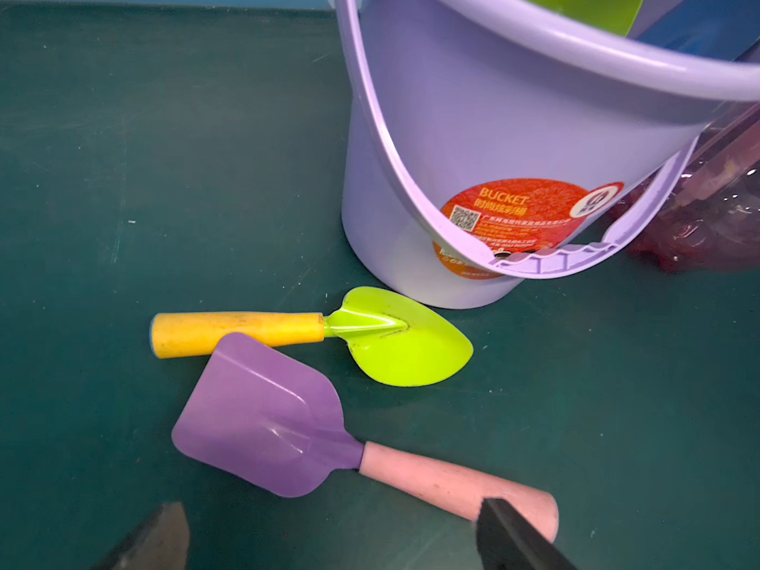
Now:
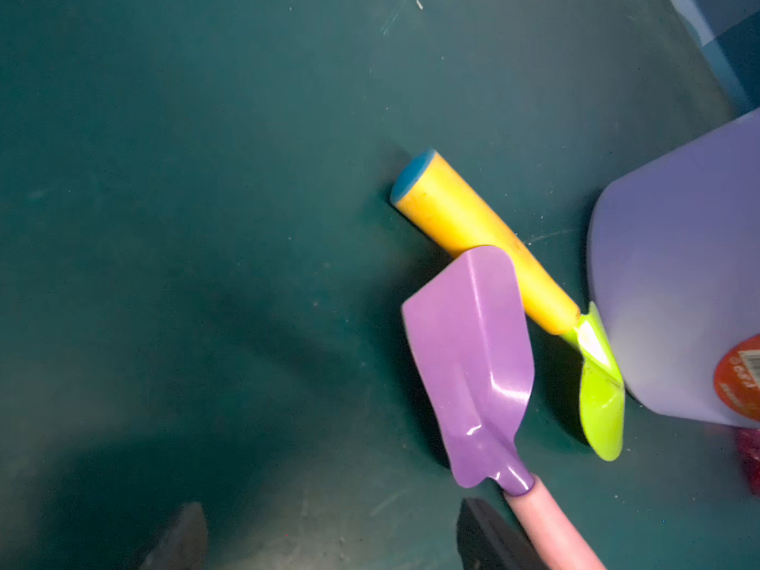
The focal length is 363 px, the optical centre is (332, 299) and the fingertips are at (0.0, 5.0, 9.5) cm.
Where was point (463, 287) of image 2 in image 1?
[227, 369]
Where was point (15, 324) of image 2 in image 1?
out of view
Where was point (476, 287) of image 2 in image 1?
[236, 361]
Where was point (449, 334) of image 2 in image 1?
[238, 405]
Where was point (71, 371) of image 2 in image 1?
out of view
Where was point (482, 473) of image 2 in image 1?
[325, 471]
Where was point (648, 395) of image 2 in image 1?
[459, 302]
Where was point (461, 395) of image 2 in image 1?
[279, 432]
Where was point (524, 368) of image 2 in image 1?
[315, 378]
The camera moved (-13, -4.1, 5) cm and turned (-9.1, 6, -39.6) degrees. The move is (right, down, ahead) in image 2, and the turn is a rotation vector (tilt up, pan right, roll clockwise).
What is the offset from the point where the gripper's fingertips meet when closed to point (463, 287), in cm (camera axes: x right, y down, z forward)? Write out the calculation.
In image 1: (227, 369)
Lens distortion: small
With the camera's turn undone = (227, 369) rotated by (9.1, -6, 39.6) degrees = (185, 218)
Shift in x = 185 - 463 = -278 px
Pixels from centre = 185 - 332 = -147 px
Depth = (focal length * move right - pixels from centre * move ahead) / shift = (363 * (-13) - (-147) * 5) / (-278) = (-4719 - (-735)) / (-278) = -3984 / (-278) = 14.3 cm
Right of the camera = (x - centre x) * depth / focal length = (463 - 332) * 14.3 / 363 = 5.2 cm
Down from the camera = (y - centre y) * depth / focal length = (287 - 299) * 14.3 / 363 = -0.5 cm
From the fingertips = (right, down, depth) - fingertips = (5.2, -0.5, 14.3) - (0.0, 5.0, 9.5) = (5.2, -5.5, 4.8) cm
Between the fingers? no
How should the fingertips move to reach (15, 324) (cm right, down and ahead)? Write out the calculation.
In image 1: out of view, so can't triangulate
Depth ~ 9.0 cm
Right of the camera = (x - centre x) * depth / focal length = (15 - 332) * 9.0 / 363 = -7.9 cm
Down from the camera = (y - centre y) * depth / focal length = (324 - 299) * 9.0 / 363 = 0.6 cm
From the fingertips = (right, down, depth) - fingertips = (-7.9, 0.6, 9.0) - (0.0, 5.0, 9.5) = (-7.9, -4.4, -0.5) cm
Between the fingers? no
